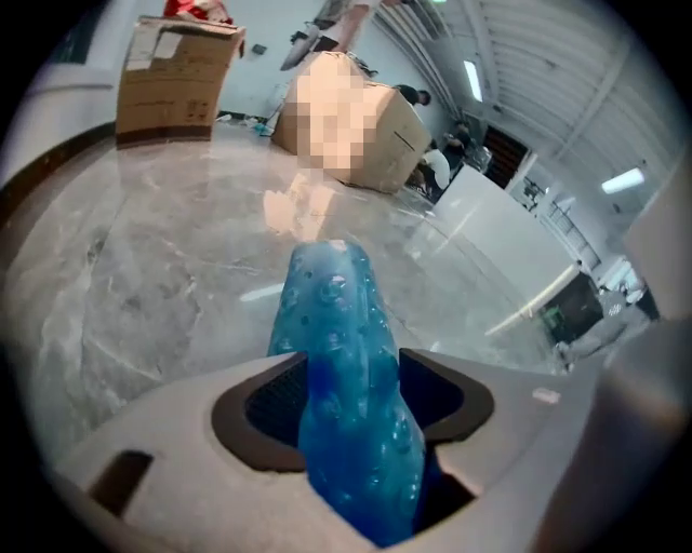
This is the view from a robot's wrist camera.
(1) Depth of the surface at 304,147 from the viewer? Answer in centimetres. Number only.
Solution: 70.4
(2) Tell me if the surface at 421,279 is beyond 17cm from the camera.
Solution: Yep.
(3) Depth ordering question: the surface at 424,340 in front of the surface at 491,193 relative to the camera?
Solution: Yep.
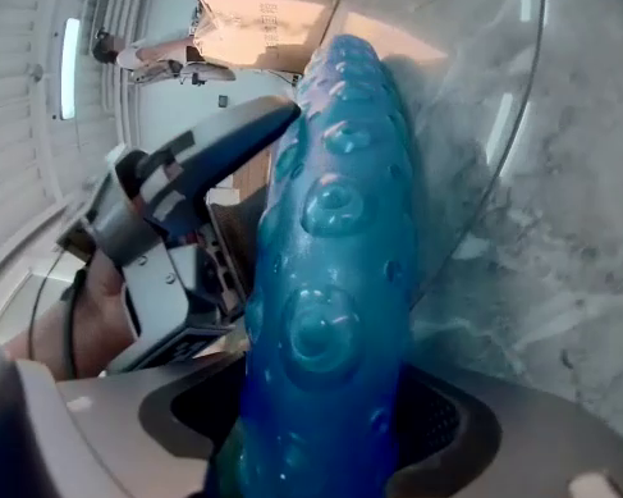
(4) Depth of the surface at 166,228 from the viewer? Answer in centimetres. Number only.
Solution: 11.1
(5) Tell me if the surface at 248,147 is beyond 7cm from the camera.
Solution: Yep.
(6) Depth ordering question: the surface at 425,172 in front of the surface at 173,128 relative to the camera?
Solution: Yep.
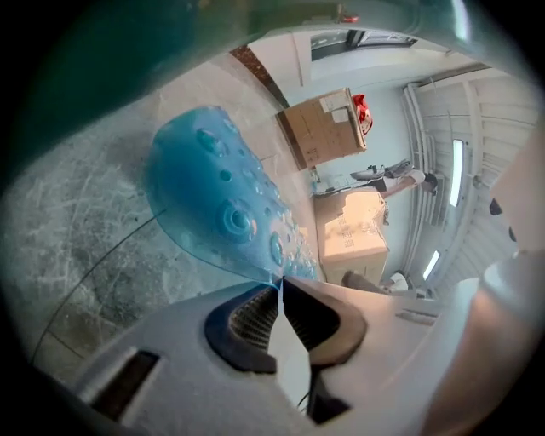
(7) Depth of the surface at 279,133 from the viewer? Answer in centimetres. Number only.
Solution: 71.8
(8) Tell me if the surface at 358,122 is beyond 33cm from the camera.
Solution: Yep.
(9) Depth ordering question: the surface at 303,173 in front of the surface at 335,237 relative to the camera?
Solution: Nope.
